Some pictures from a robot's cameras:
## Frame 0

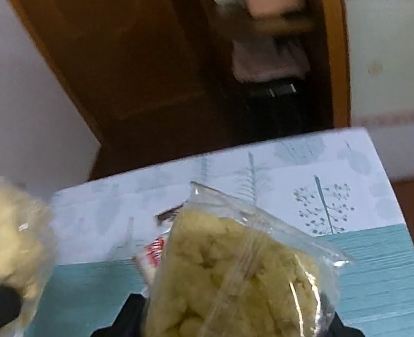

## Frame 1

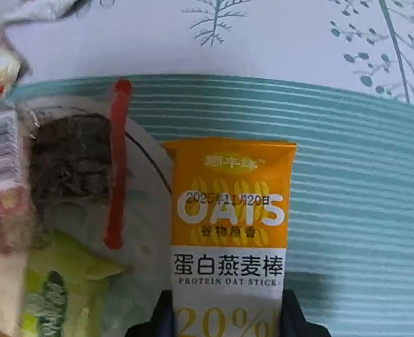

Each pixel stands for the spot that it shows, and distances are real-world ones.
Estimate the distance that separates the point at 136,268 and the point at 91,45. About 0.128 m.
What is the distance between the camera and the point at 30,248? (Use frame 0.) About 0.123 m.
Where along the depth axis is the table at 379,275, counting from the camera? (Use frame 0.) About 0.324 m.
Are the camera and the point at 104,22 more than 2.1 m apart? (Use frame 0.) No.
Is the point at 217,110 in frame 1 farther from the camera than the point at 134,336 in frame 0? Yes.
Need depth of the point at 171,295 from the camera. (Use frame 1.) About 0.108 m.
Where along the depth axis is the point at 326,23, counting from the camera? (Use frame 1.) About 0.151 m.
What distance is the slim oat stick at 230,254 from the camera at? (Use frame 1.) About 0.102 m.
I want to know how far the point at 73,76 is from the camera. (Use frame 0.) About 1.538 m.
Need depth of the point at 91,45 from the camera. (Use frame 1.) About 0.166 m.
